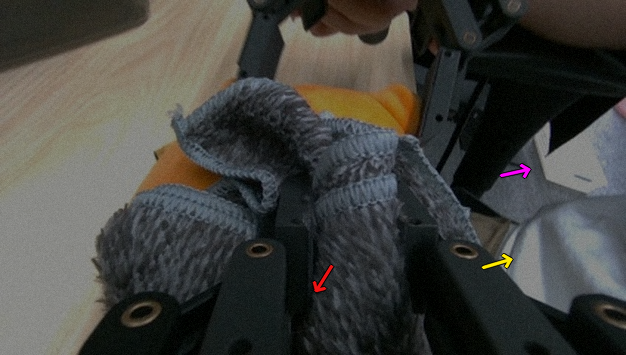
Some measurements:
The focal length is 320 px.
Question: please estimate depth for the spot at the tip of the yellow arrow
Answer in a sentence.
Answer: Relative to the camera, the spot at the tip of the yellow arrow sits at a depth of 31.3 centimetres.

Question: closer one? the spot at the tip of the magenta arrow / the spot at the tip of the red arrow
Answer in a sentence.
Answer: From the camera's viewpoint, the closer of the spot at the tip of the magenta arrow and the spot at the tip of the red arrow is the spot at the tip of the red arrow.

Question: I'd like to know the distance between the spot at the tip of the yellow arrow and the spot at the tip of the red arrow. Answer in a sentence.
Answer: The distance of the spot at the tip of the yellow arrow from the spot at the tip of the red arrow is about 31.0 centimetres.

